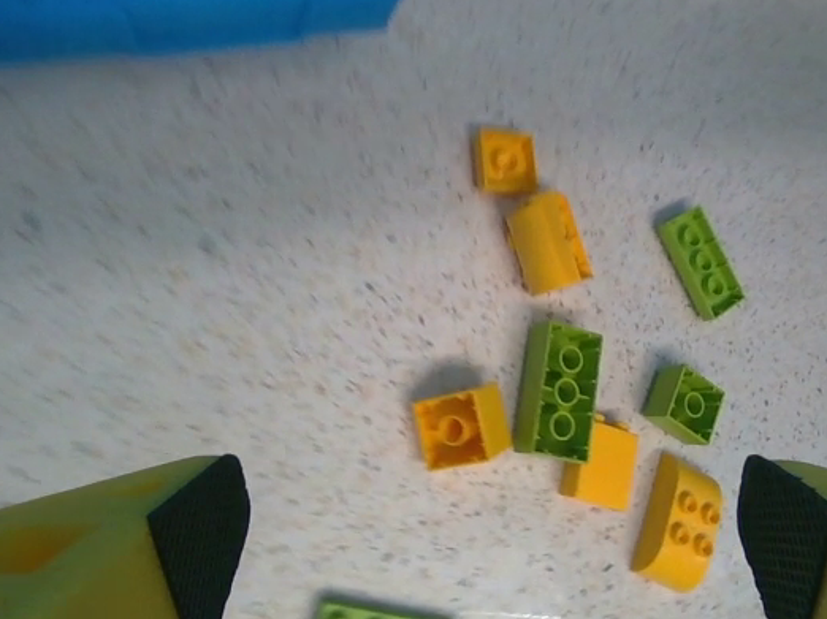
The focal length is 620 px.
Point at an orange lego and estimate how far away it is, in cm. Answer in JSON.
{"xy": [672, 553], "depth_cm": 30.6}
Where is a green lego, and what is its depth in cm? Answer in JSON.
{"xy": [701, 265], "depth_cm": 37.2}
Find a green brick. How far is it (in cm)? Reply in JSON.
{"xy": [683, 406], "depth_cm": 32.4}
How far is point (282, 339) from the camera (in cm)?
26.8
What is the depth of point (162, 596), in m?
0.07
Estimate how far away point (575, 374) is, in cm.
31.2
